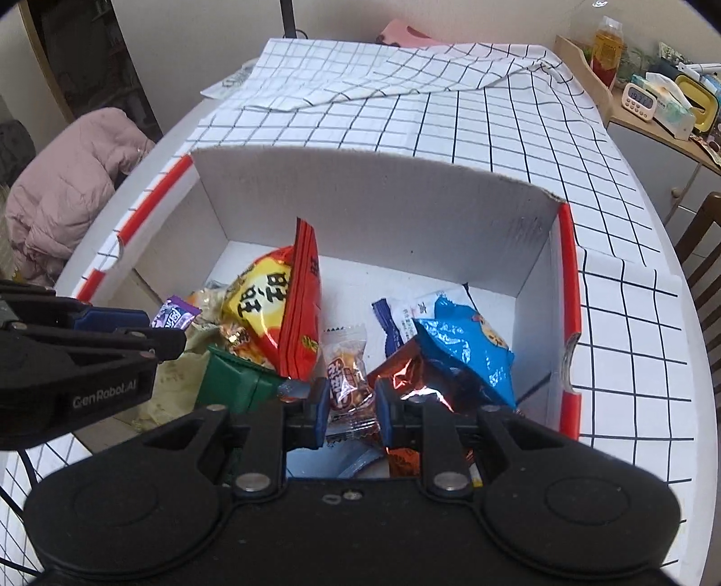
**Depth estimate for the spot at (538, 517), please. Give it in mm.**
About 42mm from the camera.

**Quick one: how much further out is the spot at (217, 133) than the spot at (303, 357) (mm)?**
The spot at (217, 133) sits 255mm further back.

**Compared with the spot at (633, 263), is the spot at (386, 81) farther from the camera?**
Yes.

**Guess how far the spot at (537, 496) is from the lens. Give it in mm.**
About 48mm from the camera.

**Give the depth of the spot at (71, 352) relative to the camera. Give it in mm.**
Close to 77mm.

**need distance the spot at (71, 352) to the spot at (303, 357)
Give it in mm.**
It's about 127mm.

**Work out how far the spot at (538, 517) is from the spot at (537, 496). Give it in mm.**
It's about 6mm.

